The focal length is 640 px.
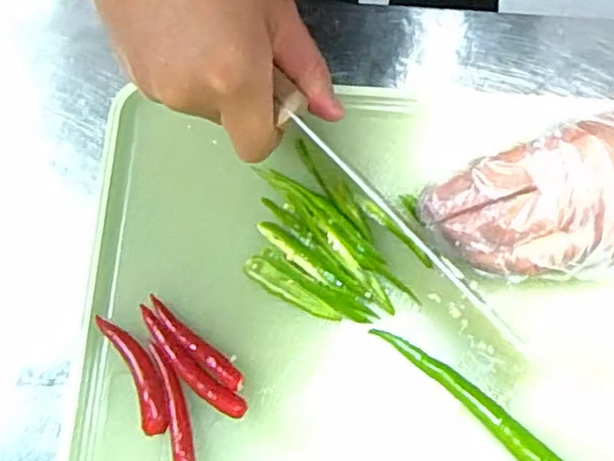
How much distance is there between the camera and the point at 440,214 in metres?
0.310

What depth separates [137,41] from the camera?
0.891 ft

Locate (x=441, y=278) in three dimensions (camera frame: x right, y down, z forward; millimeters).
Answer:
(72, 26, 342)

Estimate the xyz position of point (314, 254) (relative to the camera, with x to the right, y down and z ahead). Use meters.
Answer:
(0.004, 0.013, 0.340)

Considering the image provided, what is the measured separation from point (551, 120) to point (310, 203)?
15.2 centimetres

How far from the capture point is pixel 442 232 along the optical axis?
1.044ft

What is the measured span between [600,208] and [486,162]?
0.052 metres

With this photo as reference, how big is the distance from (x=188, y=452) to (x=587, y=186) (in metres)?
0.228

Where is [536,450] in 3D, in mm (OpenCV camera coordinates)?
(111, 107, 310)

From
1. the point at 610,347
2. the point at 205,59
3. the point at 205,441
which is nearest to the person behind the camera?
the point at 205,59

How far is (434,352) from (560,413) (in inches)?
3.61

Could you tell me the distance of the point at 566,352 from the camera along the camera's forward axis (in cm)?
36.8

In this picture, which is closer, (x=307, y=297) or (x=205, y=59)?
(x=205, y=59)

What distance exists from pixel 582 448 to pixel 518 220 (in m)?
0.160

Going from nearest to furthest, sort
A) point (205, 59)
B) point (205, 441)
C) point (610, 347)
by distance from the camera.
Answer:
point (205, 59), point (205, 441), point (610, 347)

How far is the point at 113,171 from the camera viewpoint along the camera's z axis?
0.362 m

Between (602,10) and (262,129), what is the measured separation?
1.359 meters

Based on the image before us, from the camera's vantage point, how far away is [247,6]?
26.8 cm

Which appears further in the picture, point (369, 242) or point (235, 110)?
point (369, 242)

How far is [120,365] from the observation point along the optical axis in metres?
0.341

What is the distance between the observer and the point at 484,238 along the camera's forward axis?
0.297 metres

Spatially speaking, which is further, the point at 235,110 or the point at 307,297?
the point at 307,297

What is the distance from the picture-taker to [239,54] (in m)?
0.263
